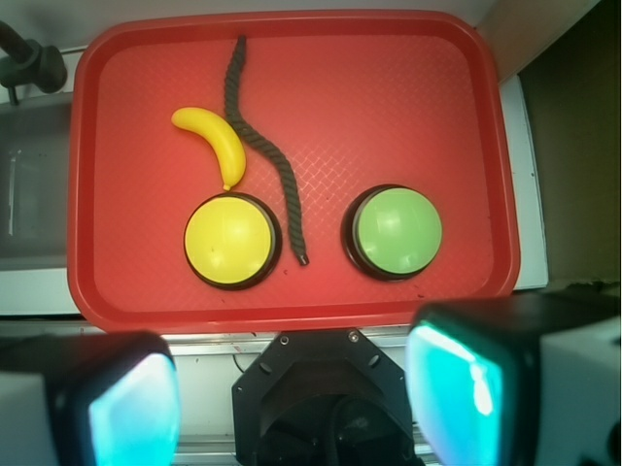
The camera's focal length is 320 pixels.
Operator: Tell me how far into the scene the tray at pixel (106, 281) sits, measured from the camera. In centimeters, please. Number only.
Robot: 29.9
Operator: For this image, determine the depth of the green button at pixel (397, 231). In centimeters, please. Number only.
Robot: 27.4
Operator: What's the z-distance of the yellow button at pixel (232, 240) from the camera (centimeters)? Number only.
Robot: 26.4
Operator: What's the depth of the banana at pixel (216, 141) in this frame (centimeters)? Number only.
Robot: 29.4
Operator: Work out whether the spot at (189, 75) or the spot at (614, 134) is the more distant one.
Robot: spot at (189, 75)
